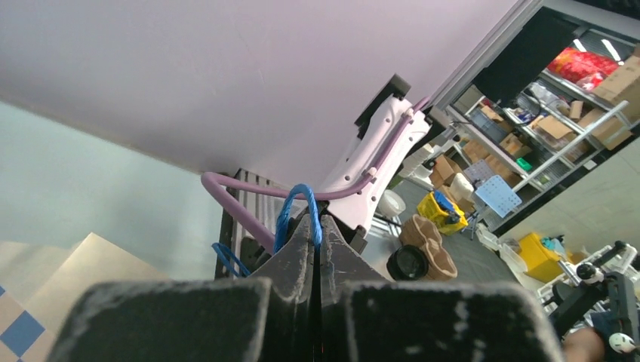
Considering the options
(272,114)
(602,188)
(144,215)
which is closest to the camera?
(144,215)

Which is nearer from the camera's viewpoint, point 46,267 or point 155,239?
point 46,267

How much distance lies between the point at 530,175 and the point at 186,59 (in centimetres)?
406.3

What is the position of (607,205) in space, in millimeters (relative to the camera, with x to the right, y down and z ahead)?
(3298, 269, 3701)

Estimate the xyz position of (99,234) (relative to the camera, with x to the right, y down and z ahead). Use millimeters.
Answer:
(-339, 79, 490)

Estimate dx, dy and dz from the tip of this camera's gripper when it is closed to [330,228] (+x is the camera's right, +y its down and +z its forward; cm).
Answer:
(0.5, 0.0, -2.6)

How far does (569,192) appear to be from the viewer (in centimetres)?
370.0

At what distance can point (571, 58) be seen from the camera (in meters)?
3.571

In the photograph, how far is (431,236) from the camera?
0.981m

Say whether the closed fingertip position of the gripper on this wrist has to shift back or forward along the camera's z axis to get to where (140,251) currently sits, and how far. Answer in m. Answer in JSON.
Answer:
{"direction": "forward", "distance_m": 0.361}

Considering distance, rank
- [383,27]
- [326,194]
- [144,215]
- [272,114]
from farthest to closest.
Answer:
[272,114], [383,27], [144,215], [326,194]

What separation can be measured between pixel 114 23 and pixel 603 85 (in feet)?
14.226

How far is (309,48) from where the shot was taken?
0.641 meters

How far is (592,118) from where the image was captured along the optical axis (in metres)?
3.407

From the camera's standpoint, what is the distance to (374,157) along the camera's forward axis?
348mm

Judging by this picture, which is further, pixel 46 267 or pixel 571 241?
pixel 571 241

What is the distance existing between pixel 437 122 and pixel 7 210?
0.584 m

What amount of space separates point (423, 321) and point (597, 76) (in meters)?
4.570

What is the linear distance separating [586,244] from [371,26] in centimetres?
472.6

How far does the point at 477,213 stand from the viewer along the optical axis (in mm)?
3890

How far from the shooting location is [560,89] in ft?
12.016

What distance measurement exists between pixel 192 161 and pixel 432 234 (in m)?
0.712

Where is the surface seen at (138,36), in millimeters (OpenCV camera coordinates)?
(-333, -265, 583)

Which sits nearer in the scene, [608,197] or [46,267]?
[46,267]

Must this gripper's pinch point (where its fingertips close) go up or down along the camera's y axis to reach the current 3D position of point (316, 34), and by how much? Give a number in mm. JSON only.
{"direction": "up", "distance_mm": 304}

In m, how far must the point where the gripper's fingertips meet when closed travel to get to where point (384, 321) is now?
0.118

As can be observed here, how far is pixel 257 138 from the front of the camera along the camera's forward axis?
75.9 centimetres
